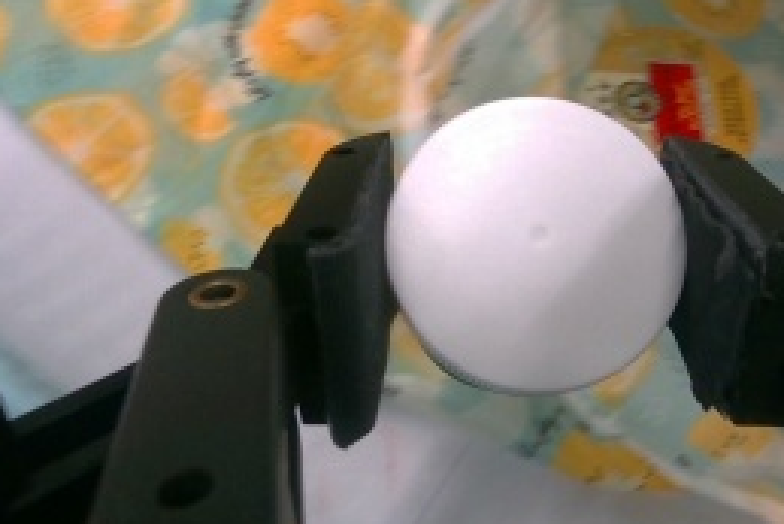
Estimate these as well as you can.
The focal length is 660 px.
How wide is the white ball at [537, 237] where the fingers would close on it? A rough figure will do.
4 cm

